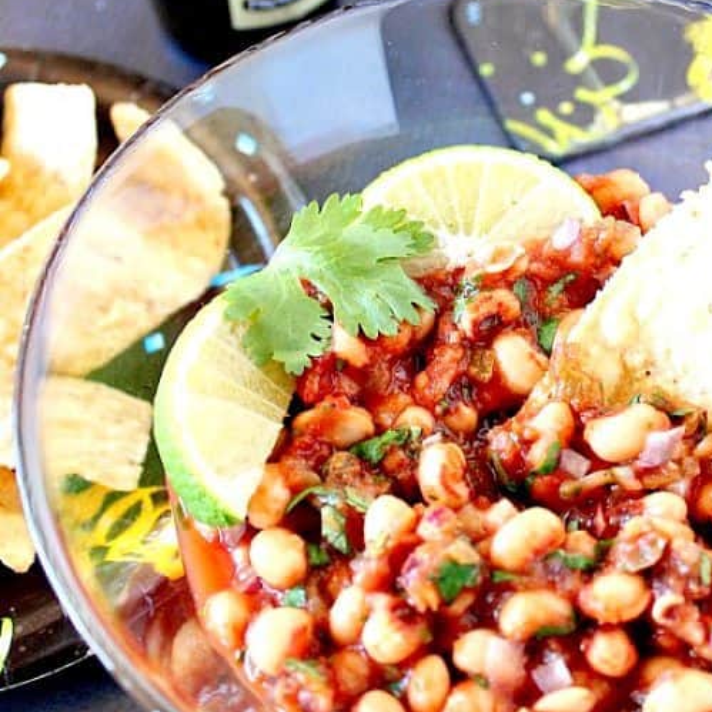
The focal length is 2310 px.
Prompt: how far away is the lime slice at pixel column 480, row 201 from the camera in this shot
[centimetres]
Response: I'd say 42 centimetres.

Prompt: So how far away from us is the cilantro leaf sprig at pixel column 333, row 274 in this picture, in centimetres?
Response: Somewhere near 39 centimetres.

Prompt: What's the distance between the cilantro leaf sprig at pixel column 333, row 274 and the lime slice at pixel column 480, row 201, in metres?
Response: 0.04 metres or so.

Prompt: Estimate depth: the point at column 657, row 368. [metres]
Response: Roughly 0.38 metres.

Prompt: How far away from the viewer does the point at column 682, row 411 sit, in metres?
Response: Estimated at 0.38 metres.

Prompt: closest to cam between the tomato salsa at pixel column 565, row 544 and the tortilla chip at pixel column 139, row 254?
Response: Closer: the tomato salsa

